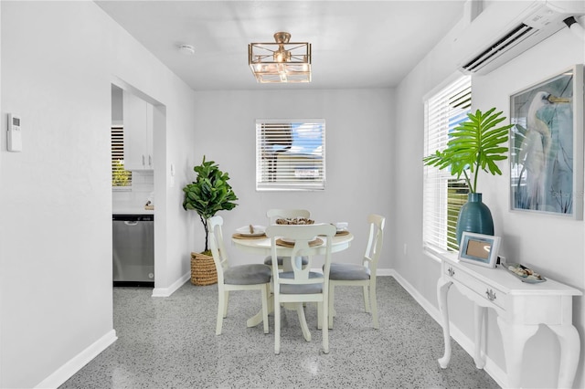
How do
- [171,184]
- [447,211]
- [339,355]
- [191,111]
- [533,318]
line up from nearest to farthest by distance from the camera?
[533,318] < [339,355] < [447,211] < [171,184] < [191,111]

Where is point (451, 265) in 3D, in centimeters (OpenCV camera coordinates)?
(100, 45, 217)

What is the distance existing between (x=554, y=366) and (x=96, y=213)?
3.01 m

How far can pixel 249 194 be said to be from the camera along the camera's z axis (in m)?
4.93

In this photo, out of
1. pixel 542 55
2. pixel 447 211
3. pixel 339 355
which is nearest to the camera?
pixel 542 55

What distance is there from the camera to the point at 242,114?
16.2 feet

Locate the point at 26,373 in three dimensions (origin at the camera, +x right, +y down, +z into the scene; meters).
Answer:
(-1.49, 1.01, 1.92)

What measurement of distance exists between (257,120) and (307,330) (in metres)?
3.10

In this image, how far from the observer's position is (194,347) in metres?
2.67

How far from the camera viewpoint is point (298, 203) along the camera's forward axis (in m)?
4.93

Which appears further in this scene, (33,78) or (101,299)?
(101,299)

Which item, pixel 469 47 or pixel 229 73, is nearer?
pixel 469 47

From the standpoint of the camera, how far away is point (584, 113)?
156cm

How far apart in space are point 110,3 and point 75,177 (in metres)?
1.33

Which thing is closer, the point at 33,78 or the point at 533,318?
the point at 533,318

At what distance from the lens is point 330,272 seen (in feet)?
9.98

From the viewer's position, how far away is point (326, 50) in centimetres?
345

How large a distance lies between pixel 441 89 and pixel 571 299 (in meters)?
2.13

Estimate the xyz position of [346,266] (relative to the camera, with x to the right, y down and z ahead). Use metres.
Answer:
(0.51, 0.67, 3.20)

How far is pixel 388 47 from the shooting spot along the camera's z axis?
11.1ft

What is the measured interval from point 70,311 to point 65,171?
94cm

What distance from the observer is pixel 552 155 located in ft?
5.71

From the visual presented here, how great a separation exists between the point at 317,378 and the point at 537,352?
1.27 metres
